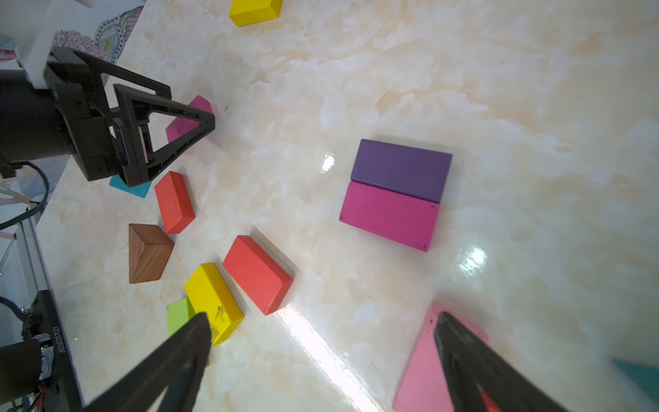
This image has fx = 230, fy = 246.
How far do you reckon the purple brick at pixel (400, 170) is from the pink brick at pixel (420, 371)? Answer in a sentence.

The distance of the purple brick at pixel (400, 170) from the pink brick at pixel (420, 371) is about 110 mm.

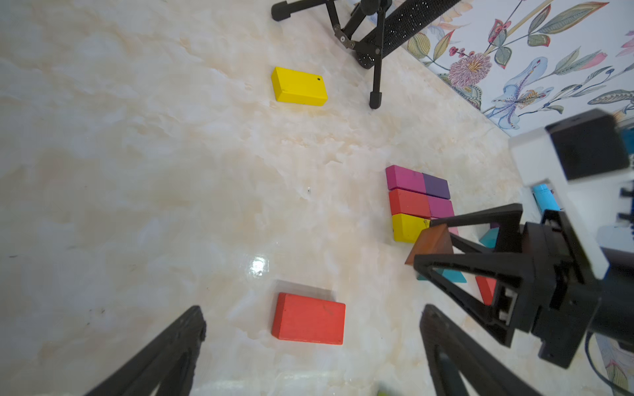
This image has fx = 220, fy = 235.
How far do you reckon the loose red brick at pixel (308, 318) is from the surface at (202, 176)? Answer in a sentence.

The distance of the loose red brick at pixel (308, 318) from the surface at (202, 176) is about 136 mm.

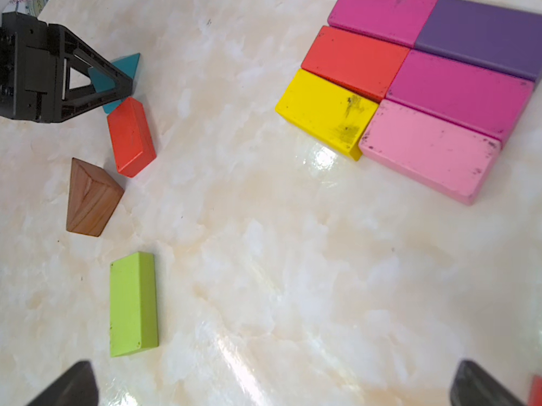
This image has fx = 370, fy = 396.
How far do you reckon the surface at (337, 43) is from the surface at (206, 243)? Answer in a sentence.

The distance of the surface at (337, 43) from the surface at (206, 243) is about 148 mm.

